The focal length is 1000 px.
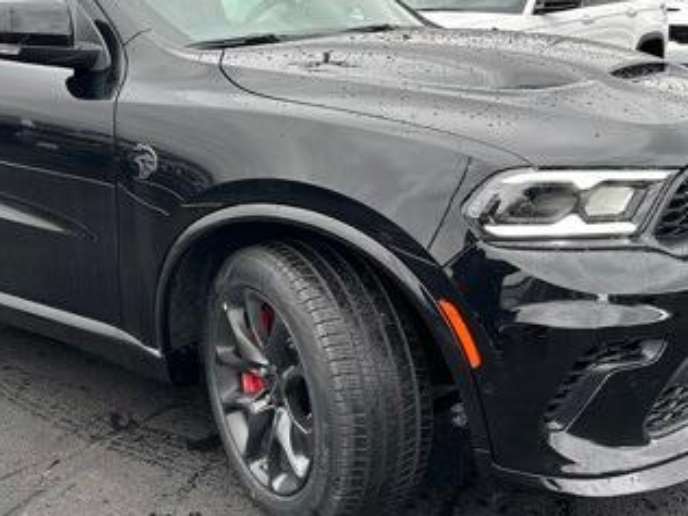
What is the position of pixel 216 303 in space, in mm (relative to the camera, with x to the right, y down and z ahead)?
(-374, 134, 2908)

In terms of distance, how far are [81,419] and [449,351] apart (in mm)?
1655

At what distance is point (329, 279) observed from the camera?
2.65 metres

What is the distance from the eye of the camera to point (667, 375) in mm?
2470

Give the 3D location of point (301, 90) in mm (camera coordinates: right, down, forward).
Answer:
(-116, -449, 2688)

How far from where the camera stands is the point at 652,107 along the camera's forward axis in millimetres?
2649

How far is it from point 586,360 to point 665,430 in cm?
39

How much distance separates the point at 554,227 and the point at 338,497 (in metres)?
0.89

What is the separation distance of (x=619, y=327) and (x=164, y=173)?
50.8 inches

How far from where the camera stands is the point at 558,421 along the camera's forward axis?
2447mm

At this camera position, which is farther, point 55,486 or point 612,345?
point 55,486

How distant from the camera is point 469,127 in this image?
245 centimetres

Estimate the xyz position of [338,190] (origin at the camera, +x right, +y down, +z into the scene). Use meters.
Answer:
(-0.02, -0.17, 2.52)

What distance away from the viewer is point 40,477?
312cm

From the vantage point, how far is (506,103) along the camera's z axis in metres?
2.52

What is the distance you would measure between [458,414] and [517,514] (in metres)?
0.37

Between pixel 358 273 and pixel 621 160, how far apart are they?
2.30 feet

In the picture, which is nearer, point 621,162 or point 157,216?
point 621,162

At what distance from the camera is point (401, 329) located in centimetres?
261

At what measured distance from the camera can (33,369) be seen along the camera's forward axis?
13.1 ft
